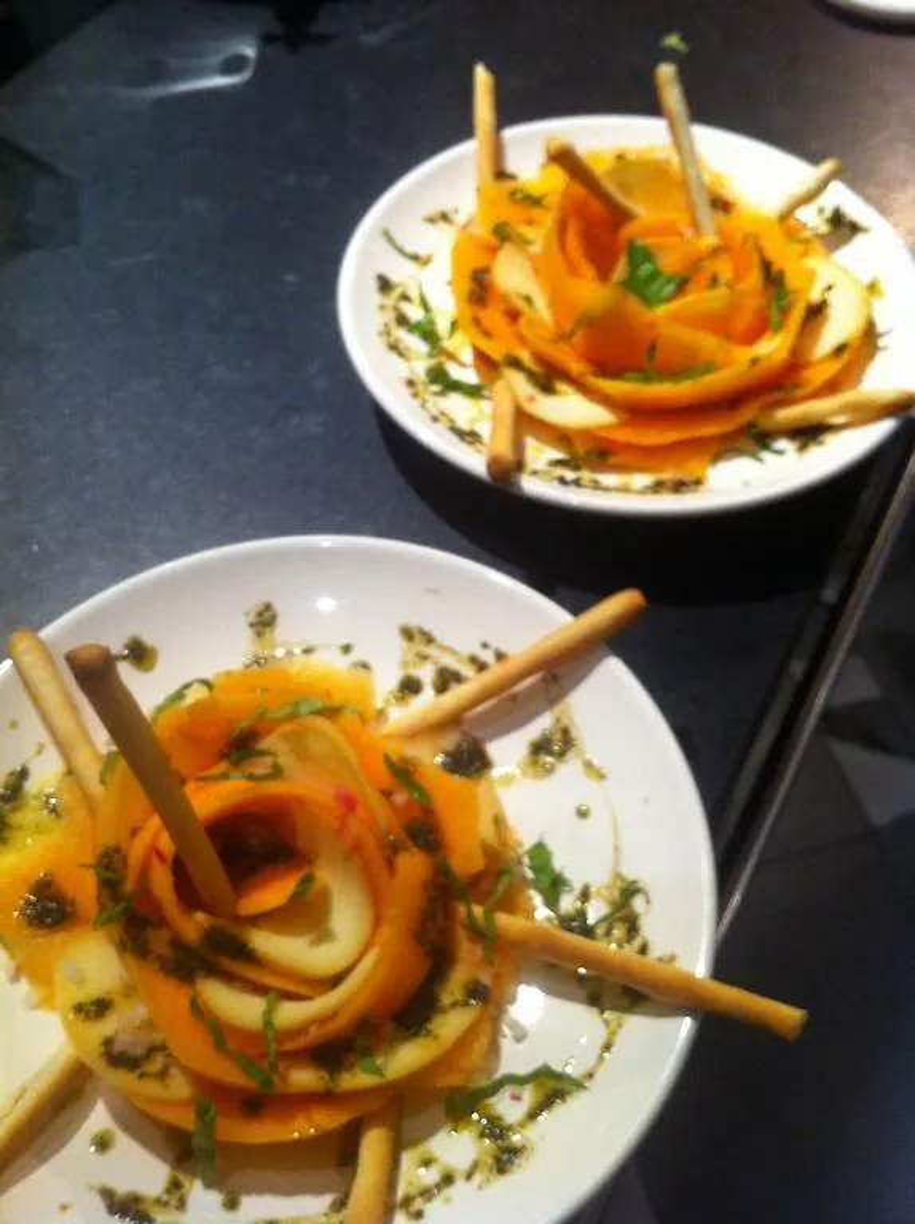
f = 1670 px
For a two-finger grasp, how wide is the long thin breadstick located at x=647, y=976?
around 0.009 m

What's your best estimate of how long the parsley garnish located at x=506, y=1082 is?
around 0.043 m

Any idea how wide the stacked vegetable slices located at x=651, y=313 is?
around 0.178 m

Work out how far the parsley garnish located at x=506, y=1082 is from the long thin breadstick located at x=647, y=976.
around 0.056 m

